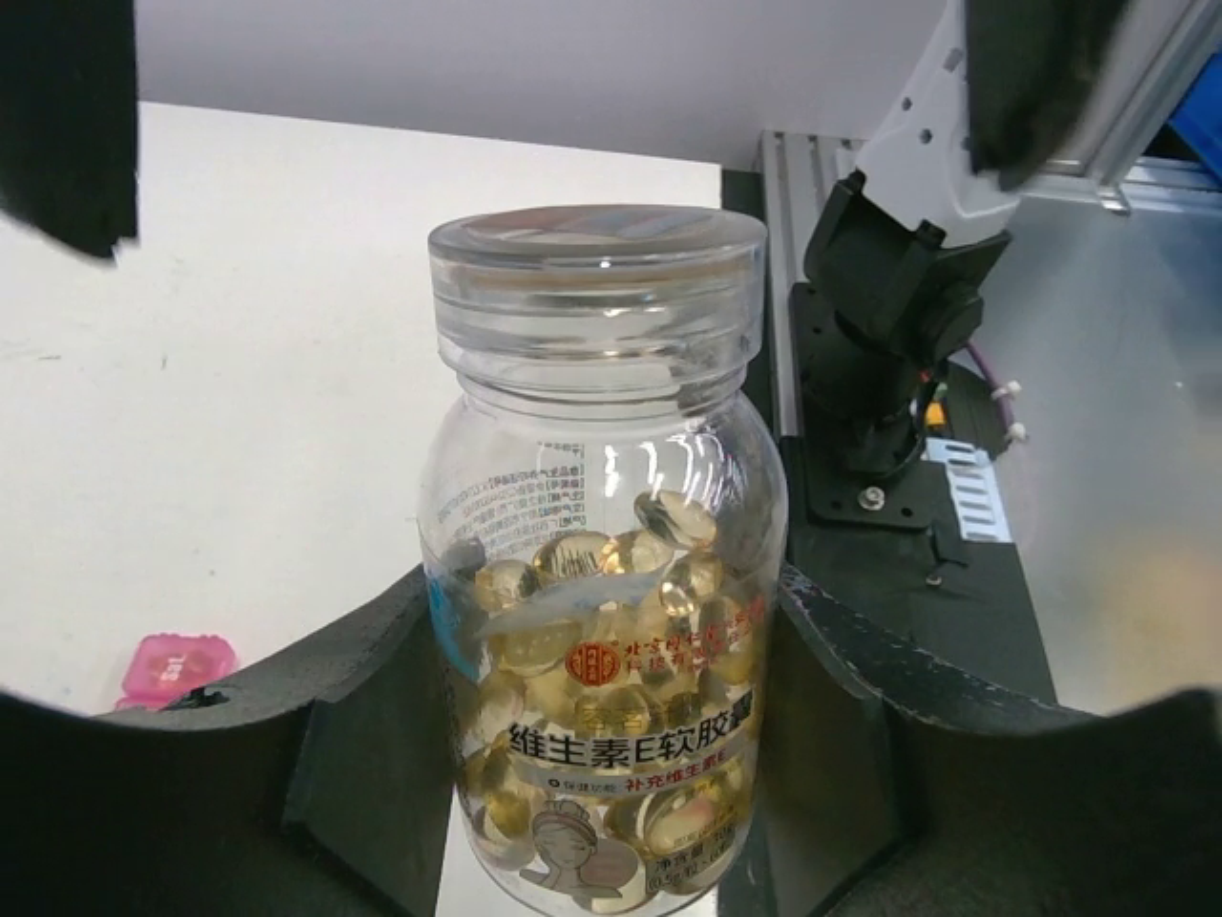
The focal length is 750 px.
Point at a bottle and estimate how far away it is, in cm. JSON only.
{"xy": [604, 507], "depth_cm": 8.9}
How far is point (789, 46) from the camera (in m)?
0.609
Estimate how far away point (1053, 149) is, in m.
0.305
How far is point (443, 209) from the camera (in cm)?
54.6
